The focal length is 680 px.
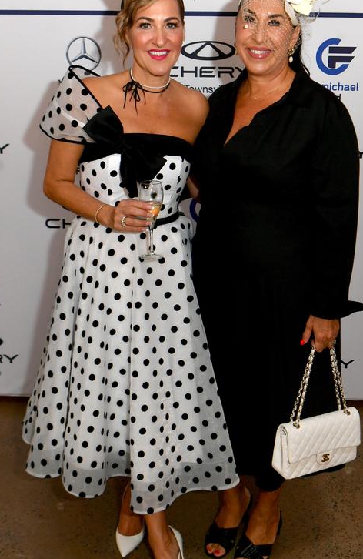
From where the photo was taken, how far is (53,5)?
9.64 feet

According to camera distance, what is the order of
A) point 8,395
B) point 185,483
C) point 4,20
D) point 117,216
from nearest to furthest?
point 117,216
point 185,483
point 4,20
point 8,395

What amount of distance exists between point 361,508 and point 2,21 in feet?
8.48

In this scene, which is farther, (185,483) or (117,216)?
(185,483)

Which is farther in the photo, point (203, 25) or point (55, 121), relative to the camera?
point (203, 25)

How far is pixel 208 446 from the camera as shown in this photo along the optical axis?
239 cm

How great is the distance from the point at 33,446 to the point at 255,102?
1.41 meters

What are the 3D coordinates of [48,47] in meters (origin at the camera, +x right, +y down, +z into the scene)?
(-0.60, -1.05, 3.00)

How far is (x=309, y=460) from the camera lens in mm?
2241

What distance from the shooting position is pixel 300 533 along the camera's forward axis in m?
2.67

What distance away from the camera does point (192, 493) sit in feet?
9.53

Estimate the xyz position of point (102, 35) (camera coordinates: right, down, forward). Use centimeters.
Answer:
(-36, -110, 300)

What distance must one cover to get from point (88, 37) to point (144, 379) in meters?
1.66

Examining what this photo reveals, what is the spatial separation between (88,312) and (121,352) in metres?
0.17

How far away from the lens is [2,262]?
3.34 metres

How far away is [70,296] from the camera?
226 centimetres

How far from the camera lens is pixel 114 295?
2137 millimetres

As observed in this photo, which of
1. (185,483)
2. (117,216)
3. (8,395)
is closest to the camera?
(117,216)

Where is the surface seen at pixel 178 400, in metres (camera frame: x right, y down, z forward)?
(-0.01, 0.40, 2.28)

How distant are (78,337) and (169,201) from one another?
0.54 m

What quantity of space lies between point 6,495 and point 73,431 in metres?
0.79

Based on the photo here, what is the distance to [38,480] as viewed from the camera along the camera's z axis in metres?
2.95

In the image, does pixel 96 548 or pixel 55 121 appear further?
pixel 96 548
